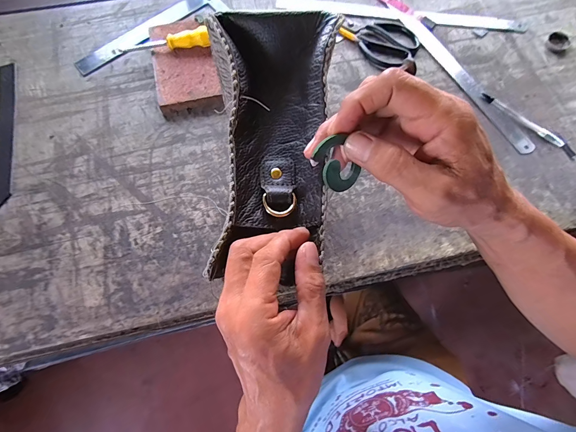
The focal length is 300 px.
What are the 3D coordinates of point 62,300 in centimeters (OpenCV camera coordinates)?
(-33.2, 12.5, 42.0)

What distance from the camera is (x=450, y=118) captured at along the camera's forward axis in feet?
0.569

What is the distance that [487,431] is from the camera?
0.909ft

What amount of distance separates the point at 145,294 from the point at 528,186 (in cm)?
62.0

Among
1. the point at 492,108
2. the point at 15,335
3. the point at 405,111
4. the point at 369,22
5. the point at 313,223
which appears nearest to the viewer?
the point at 405,111

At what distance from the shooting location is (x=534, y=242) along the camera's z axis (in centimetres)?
21.8

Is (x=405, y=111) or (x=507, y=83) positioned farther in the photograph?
(x=507, y=83)

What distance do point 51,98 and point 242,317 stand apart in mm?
622

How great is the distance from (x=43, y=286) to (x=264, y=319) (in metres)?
0.439

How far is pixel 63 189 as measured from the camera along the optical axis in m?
0.480

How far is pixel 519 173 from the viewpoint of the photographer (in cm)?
51.3

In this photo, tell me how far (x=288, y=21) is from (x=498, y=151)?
467 millimetres

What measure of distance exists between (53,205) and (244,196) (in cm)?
42.7

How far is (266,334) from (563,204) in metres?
0.562

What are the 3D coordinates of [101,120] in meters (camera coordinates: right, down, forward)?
(-0.333, -0.168, 0.528)

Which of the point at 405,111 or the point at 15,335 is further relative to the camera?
the point at 15,335

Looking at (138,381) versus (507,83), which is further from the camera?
(138,381)

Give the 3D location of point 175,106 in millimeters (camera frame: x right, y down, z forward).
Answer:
(-200, -192, 531)

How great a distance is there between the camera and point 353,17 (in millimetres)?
624

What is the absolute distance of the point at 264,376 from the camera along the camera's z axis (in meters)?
0.172

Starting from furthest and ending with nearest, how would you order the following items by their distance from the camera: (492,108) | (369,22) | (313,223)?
(369,22)
(492,108)
(313,223)

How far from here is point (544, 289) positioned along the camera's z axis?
0.814 feet

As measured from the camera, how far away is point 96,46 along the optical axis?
0.592m
